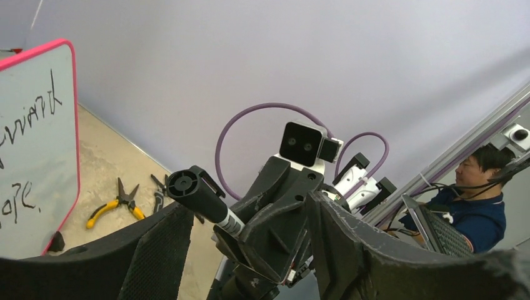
The whiteboard seen at (39, 147) — how far ahead of the fingertips along the approach axis? Reply in plain English. Answer: In the gripper's forward direction, the gap from the tips to the whiteboard seen at (39, 147) measures 132mm.
How much do the fingers need to go left or right to get in line with the whiteboard seen at (39, 147)? Reply in plain English. Answer: Measured sideways from the fingers, the position of the whiteboard seen at (39, 147) is 261mm left.
